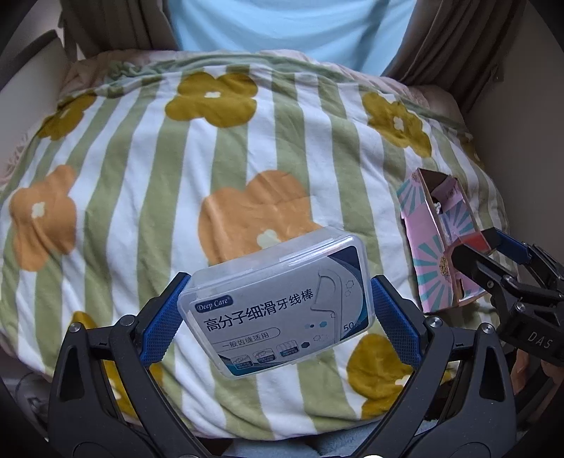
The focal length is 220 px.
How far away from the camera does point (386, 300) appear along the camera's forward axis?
8.8 centimetres

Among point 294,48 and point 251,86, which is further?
point 294,48

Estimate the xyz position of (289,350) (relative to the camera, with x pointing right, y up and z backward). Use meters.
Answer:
(0.004, -0.064, -0.089)

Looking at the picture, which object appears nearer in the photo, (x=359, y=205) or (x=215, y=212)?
(x=215, y=212)

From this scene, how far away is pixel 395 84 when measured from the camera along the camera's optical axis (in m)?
0.707

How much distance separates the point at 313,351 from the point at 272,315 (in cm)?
3.3

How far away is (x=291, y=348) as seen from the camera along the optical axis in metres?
0.089

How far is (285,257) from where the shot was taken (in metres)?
0.090

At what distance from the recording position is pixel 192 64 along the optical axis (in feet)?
1.844

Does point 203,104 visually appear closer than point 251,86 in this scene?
Yes

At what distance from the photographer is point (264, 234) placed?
0.400 m

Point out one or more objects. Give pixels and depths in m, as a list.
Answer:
- blue-and-white label (277, 304): 0.084 m

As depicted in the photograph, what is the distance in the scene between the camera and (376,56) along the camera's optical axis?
838 millimetres

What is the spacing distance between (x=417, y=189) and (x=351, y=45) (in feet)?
2.882

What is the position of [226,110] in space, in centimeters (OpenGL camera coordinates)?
(-13.6, 25.8, -47.9)

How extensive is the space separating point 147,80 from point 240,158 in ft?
1.608

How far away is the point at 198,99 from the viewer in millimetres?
488

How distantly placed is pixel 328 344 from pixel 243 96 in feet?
1.967
